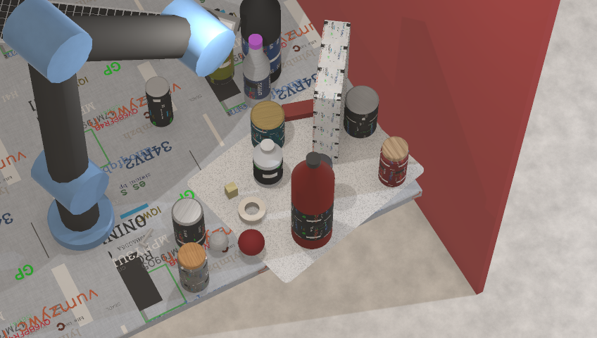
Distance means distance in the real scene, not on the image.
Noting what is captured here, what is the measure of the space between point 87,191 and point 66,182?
0.160 feet

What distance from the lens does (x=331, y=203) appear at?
9.866ft

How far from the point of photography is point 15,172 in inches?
127.28

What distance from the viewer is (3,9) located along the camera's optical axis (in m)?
3.427

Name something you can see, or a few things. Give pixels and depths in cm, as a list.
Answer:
- box (331,89): 302.6 cm

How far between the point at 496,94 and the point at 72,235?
3.162ft

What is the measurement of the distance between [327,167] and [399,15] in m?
0.744

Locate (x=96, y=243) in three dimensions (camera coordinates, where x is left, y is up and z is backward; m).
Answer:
(0.428, -0.157, -3.126)

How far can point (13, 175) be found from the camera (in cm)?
322.8

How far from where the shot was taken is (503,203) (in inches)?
137.34

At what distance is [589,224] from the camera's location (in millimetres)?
4031

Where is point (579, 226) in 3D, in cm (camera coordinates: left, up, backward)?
(-76.5, -15.6, -402.9)

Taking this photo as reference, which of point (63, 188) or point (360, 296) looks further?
point (360, 296)

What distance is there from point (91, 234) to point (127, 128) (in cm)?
29.0

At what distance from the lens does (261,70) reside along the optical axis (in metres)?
3.190

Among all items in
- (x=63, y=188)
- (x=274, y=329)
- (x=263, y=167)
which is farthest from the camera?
(x=274, y=329)

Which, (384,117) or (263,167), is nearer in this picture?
(263,167)

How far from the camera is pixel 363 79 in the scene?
4023 mm
